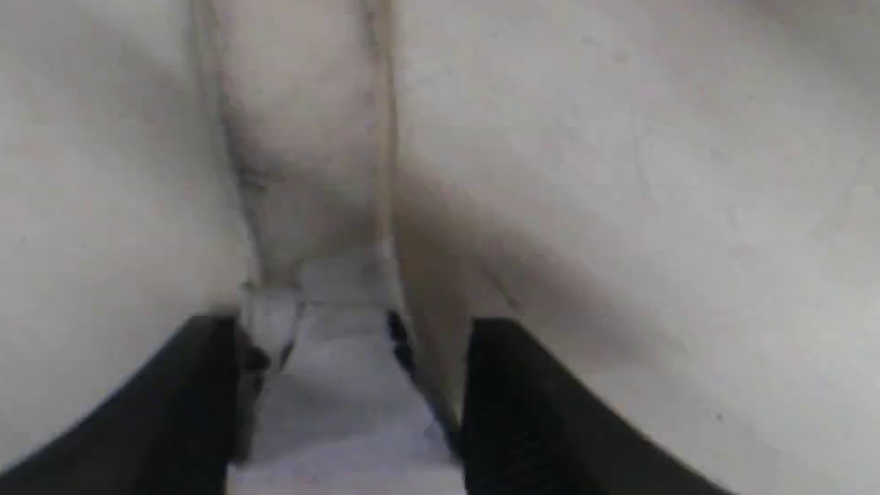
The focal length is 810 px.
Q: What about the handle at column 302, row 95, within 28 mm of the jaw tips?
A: no
